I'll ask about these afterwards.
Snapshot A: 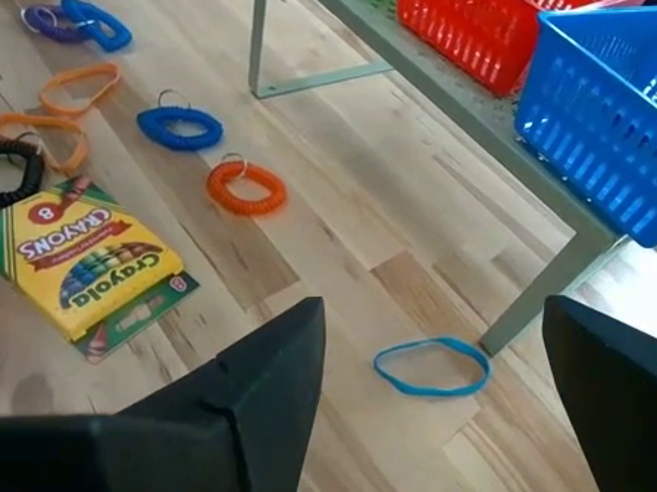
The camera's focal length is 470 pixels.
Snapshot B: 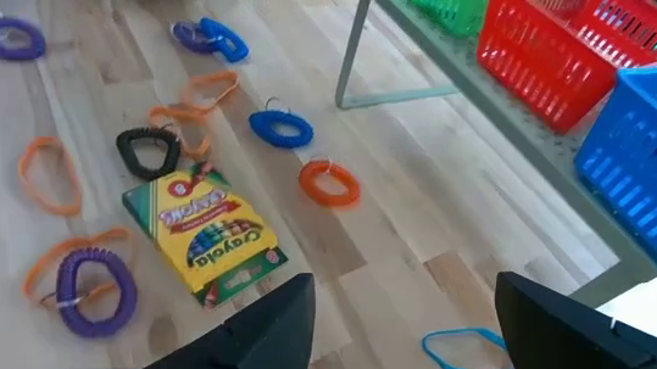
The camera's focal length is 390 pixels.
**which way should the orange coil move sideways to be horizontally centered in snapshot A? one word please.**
right

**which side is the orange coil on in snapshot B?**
left

